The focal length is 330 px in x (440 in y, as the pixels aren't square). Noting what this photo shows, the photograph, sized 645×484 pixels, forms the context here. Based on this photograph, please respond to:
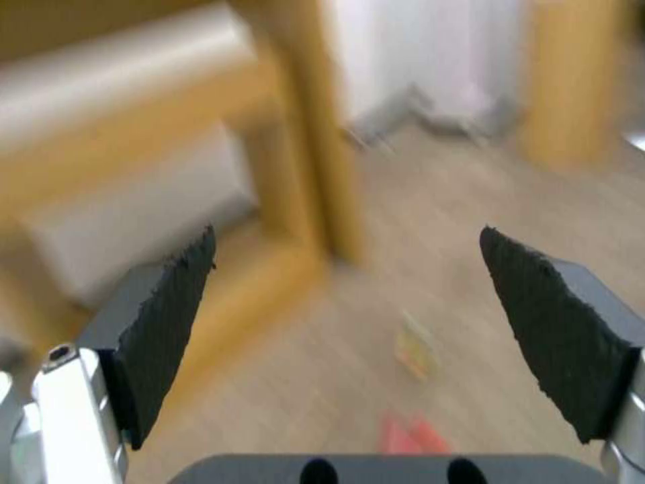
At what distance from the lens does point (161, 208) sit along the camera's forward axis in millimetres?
1233

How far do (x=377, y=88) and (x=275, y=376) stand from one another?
143.2 centimetres

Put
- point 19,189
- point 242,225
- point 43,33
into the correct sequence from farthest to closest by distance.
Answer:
point 242,225, point 43,33, point 19,189

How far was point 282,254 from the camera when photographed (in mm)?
954

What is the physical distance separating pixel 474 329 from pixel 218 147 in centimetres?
104.8

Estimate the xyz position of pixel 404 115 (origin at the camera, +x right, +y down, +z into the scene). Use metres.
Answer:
(0.486, -0.553, 1.981)

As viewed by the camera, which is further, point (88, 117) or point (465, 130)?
point (465, 130)

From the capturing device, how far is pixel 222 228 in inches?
47.01

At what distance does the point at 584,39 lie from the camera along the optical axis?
37.48 inches

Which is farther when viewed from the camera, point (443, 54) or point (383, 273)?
point (443, 54)

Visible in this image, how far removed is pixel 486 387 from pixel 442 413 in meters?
0.097

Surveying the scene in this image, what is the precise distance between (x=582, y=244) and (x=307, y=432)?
0.771 metres

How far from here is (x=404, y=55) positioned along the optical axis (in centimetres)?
188.7

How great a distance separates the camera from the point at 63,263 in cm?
108.7

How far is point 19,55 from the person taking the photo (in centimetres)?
67.7

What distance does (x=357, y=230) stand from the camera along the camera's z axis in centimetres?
92.1

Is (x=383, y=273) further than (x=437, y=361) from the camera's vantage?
Yes

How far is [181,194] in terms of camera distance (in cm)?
126.5

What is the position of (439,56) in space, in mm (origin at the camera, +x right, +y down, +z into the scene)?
(513, -600, 1441)

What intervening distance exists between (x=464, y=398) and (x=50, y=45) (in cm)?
102.5

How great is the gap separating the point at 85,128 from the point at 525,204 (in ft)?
3.754

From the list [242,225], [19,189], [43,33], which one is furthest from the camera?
[242,225]

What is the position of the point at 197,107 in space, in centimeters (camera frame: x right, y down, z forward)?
(-25.7, -19.6, 65.4)
